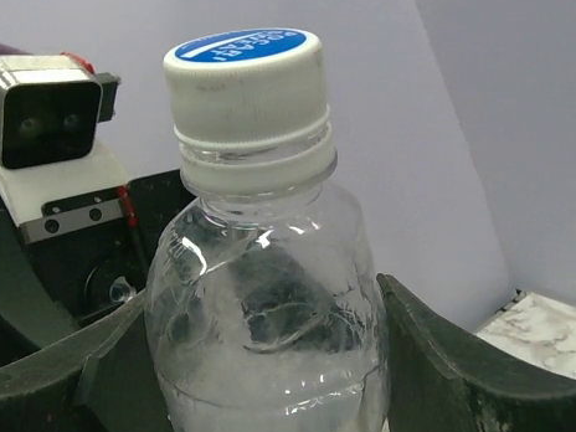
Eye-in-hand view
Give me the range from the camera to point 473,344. The distance from the camera to point 473,344 is 8.9 centimetres.
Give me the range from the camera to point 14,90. The distance from the camera to point 14,90 is 18.9 centimetres.
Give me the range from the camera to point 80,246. The distance from the camera to point 80,246 is 21.3 centimetres.
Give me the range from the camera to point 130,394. The distance from the camera to point 130,394 is 10.3 centimetres.
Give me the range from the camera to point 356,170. The distance from the camera to point 356,170 is 76.2 centimetres.
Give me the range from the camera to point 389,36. The distance from the camera to point 389,36 is 75.5 centimetres.
